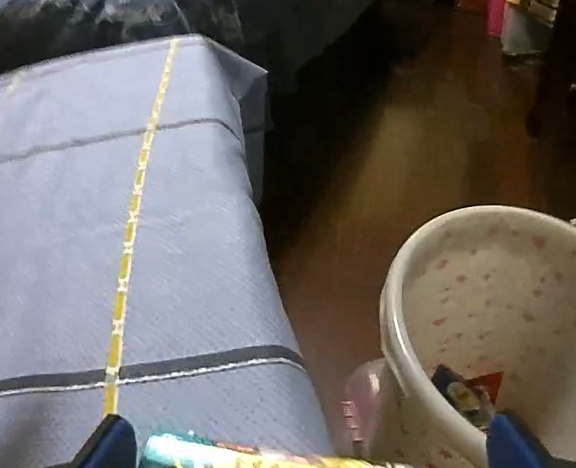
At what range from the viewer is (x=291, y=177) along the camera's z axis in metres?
1.105

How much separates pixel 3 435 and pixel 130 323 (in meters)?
0.064

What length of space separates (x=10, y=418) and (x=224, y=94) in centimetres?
25.4

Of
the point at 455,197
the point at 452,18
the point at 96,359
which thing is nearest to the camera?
the point at 96,359

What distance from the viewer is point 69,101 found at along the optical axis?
1.017 ft

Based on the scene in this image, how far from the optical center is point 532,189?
1.088 metres

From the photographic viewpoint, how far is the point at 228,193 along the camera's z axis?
0.214 meters

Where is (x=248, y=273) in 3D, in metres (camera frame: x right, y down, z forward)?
(-0.015, 0.015, 0.177)

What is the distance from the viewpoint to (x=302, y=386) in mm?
144

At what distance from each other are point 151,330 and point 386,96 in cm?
146.1

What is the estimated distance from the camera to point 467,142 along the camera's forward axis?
49.77 inches

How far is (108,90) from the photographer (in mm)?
317

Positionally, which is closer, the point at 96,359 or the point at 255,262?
the point at 96,359

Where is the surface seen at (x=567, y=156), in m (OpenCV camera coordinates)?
(0.604, -0.188, 0.852)

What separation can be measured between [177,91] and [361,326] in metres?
0.583

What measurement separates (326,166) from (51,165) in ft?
3.091

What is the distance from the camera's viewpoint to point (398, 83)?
1.565 meters

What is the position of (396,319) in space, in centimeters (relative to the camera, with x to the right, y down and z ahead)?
(6.2, 4.8, 25.2)

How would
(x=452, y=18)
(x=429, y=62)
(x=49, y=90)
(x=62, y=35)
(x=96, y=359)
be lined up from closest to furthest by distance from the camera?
(x=96, y=359) → (x=49, y=90) → (x=62, y=35) → (x=429, y=62) → (x=452, y=18)

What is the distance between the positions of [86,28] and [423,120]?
1.086 metres

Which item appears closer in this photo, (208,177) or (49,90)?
(208,177)

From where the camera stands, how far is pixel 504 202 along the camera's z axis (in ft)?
3.433

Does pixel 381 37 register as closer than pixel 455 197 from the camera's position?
No
